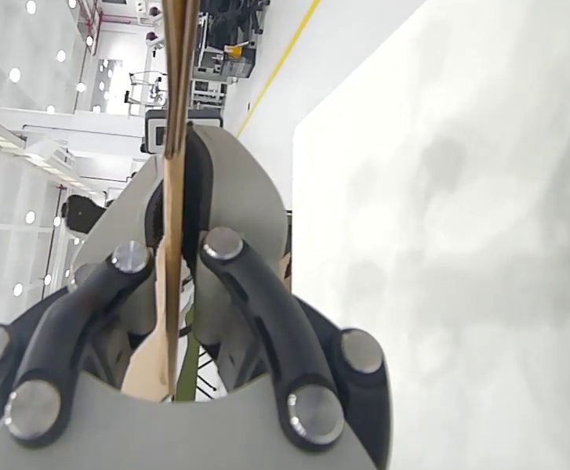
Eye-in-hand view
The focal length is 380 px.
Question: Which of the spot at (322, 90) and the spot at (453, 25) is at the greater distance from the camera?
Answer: The spot at (322, 90)

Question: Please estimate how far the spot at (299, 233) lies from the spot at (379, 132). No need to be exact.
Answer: Approximately 1 foot

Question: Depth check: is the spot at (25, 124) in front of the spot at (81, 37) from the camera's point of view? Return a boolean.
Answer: True

